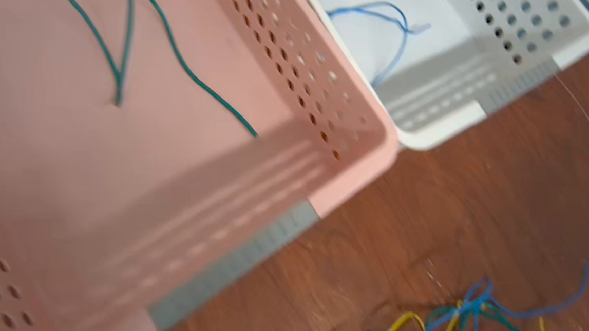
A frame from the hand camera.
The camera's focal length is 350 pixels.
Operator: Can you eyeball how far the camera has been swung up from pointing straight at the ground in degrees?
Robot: 21
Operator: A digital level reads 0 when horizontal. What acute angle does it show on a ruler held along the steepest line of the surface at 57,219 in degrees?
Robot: 1
